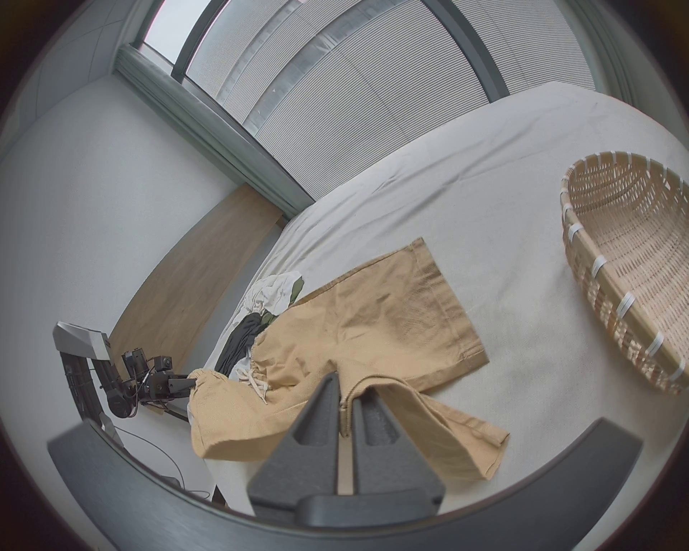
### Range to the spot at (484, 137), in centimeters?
Approx. 37.5 cm

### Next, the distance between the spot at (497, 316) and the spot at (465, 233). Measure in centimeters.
Approx. 15.0 cm

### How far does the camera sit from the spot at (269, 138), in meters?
Approx. 1.055 m

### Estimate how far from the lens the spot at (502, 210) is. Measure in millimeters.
Approx. 230 mm

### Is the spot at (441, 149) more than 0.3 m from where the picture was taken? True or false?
True

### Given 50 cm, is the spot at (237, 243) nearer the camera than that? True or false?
False

